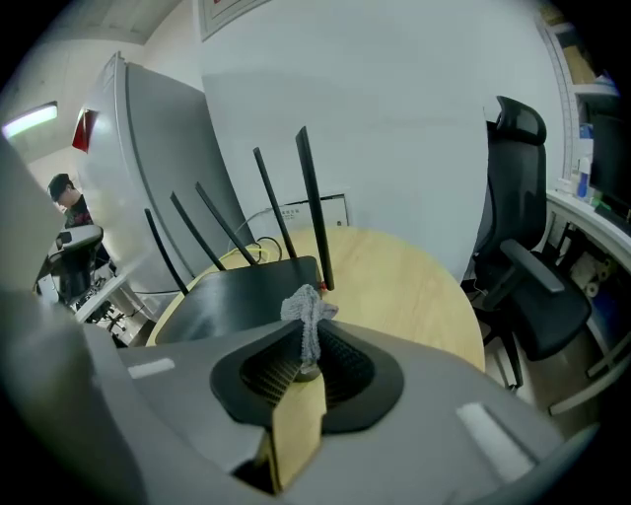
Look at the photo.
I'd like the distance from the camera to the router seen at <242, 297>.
19.0 centimetres.
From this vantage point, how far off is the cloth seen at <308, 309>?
Close to 10.6 centimetres.
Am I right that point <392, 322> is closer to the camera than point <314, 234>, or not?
Yes
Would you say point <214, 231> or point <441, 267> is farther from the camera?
Point <214, 231> is the farther one.
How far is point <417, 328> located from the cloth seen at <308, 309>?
Around 13.4 centimetres.
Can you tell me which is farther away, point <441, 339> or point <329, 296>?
The farther one is point <329, 296>.
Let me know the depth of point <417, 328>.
Depth: 13.8 centimetres.
